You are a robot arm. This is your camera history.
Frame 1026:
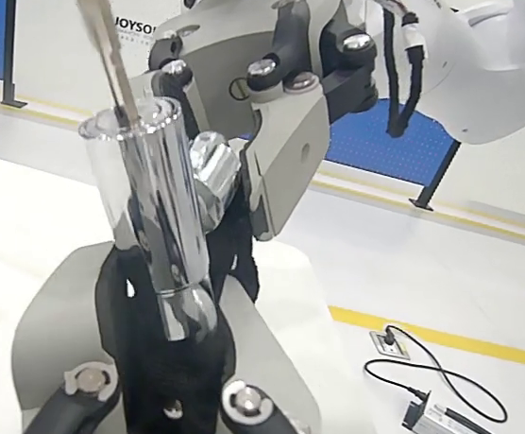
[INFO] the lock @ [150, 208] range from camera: 3.6 inches
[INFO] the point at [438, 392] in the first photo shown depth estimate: 61.3 inches
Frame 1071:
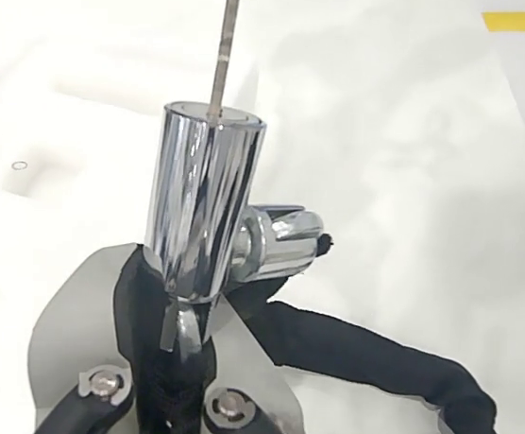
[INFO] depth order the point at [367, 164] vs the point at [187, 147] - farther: The point at [367, 164]
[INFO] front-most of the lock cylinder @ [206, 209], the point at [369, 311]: The lock cylinder @ [206, 209]
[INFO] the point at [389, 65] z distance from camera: 16.4 inches
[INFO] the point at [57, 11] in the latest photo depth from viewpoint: 18.0 inches
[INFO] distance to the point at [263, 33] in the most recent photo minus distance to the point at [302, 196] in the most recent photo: 4.6 inches
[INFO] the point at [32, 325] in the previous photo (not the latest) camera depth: 3.2 inches
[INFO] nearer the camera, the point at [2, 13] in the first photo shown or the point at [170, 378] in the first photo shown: The point at [170, 378] in the first photo shown
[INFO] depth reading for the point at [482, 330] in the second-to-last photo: 81.9 inches
